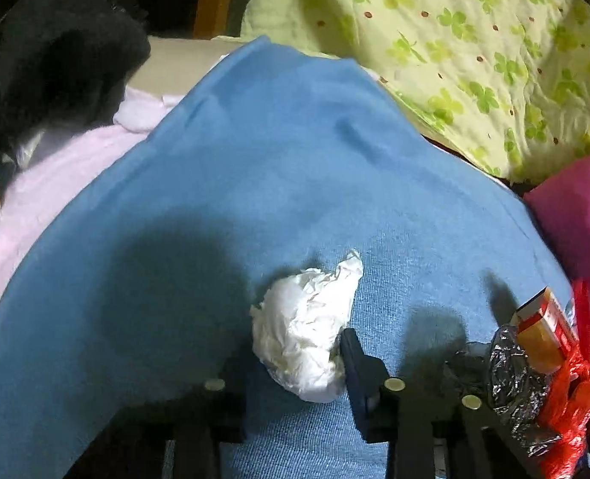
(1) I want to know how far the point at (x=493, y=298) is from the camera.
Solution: Around 0.188 meters.
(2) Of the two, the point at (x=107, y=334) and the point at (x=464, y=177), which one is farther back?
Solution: The point at (x=464, y=177), by depth.
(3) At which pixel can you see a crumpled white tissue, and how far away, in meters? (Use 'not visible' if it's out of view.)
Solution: (x=306, y=330), 0.102 meters
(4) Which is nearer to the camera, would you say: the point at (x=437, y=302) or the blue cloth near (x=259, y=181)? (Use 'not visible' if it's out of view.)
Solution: The point at (x=437, y=302) sits closer.
